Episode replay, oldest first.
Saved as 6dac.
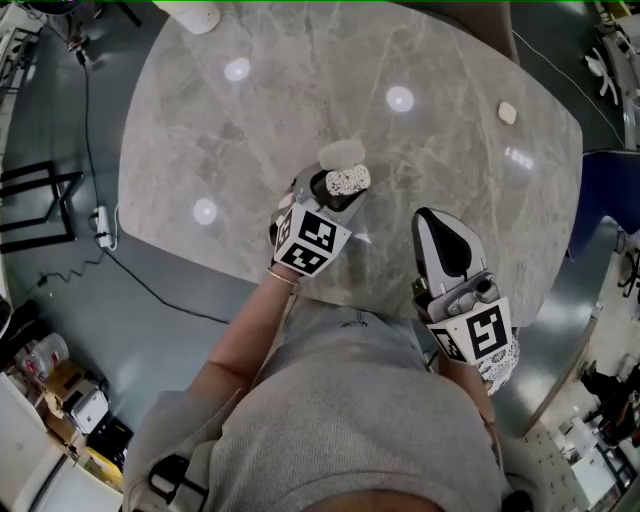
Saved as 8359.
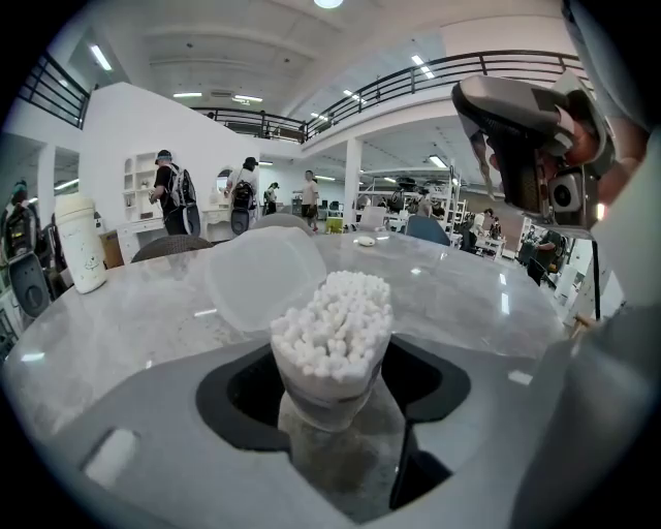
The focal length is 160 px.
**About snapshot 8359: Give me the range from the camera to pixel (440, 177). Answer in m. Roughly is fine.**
2.2 m from the camera.

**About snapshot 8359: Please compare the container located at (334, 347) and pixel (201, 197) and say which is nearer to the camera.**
It looks like the container located at (334, 347) is nearer.

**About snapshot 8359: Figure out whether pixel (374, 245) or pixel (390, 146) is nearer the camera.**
Pixel (374, 245), by the look of it.

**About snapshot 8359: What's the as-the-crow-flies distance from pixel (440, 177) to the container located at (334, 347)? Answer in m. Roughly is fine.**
~3.2 m

